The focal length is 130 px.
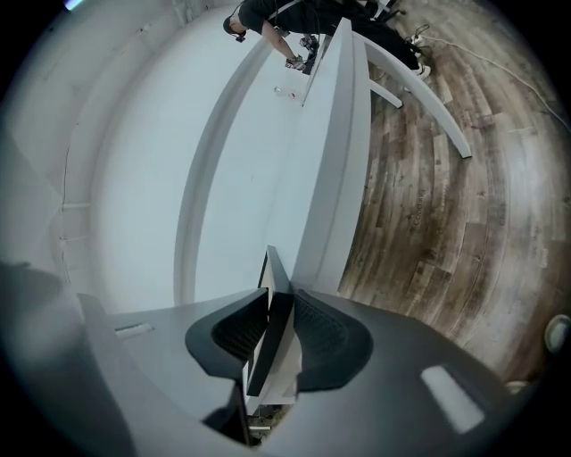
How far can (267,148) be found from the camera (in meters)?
1.06

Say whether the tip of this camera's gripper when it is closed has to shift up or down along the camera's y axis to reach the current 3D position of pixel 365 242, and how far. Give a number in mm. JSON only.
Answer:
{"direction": "down", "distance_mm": 77}

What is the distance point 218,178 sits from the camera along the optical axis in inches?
40.91

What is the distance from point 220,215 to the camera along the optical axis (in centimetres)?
108.0

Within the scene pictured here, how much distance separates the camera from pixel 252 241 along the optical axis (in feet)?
3.75

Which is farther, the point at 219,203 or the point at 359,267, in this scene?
the point at 219,203

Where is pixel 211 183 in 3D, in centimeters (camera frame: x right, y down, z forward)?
(-62.3, -36.0, 103.6)

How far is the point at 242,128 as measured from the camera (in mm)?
1003

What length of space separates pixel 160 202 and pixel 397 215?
5.818 feet

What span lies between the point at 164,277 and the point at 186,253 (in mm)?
310

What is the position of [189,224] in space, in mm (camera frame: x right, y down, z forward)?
(-846, -11, 1048)

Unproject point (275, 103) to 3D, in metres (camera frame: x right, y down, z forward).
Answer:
(-0.093, -1.152, 1.003)

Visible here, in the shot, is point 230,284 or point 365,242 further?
point 230,284

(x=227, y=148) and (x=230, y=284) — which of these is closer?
(x=227, y=148)

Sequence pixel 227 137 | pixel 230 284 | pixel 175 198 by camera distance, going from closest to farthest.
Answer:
pixel 175 198, pixel 227 137, pixel 230 284

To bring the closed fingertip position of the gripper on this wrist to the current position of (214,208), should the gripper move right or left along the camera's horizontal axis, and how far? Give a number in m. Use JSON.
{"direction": "left", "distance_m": 0.594}

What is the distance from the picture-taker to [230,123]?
0.98 meters

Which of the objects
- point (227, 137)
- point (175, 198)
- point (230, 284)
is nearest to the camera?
point (175, 198)

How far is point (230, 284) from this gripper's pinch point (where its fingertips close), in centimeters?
127.3

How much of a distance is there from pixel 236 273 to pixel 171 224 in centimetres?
70.6

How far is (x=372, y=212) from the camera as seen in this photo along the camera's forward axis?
3.122ft

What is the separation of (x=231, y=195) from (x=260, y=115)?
0.77 metres

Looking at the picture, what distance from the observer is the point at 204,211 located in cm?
105.7

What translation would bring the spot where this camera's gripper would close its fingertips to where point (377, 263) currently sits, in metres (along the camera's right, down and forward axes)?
(0.628, 0.202, 0.675)

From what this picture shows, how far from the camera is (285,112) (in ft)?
3.38

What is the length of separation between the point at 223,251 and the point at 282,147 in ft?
3.43

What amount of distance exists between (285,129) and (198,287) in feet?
5.60
